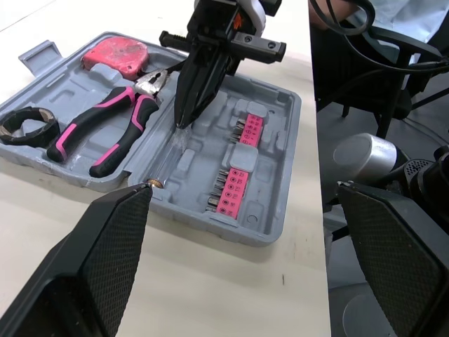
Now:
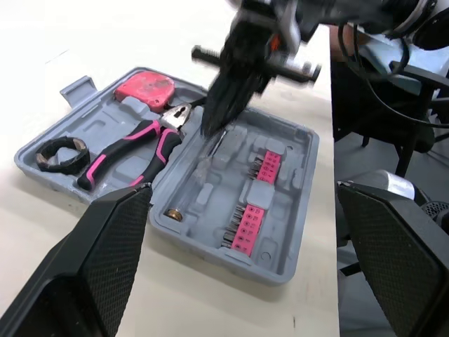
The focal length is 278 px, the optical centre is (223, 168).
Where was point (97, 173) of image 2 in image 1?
[68, 144]
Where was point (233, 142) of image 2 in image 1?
[213, 107]
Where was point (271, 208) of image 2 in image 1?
[255, 170]
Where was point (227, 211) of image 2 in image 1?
[210, 176]
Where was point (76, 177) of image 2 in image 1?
[45, 149]
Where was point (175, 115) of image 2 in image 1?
[149, 81]
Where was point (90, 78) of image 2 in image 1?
[52, 43]
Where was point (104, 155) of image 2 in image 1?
[75, 124]
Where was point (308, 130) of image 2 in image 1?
[289, 92]
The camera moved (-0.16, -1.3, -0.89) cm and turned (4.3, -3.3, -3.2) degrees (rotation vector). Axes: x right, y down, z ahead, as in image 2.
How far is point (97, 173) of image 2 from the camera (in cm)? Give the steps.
Same point in image 1: (68, 144)
Lens distortion: small
Corrected for the turn = (68, 144) rotated by (-4.3, 3.3, 3.2) degrees = (90, 157)
Shift in y = 157 − 173 = -16 px
Pixels from centre = 157 − 168 = -11 px
Depth = (focal length × move down − pixels from centre × move ahead) ÷ shift = (278 × (-1.3) − (-11) × (-0.89)) ÷ (-16) = (-361.4 − 9.79) ÷ (-16) = -371.19 ÷ (-16) = 23.2 cm
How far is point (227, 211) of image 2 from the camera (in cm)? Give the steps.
Same point in image 1: (210, 176)
Lens distortion: small
Corrected for the turn = (210, 176) rotated by (-4.3, 3.3, 3.2) degrees = (225, 197)
Shift in y = 197 − 211 = -14 px
Pixels from centre = 197 − 168 = 29 px
Depth = (focal length × move down − pixels from centre × move ahead) ÷ shift = (278 × (-1.3) − 29 × (-0.89)) ÷ (-14) = (-361.4 − (-25.81)) ÷ (-14) = -335.59 ÷ (-14) = 24.0 cm
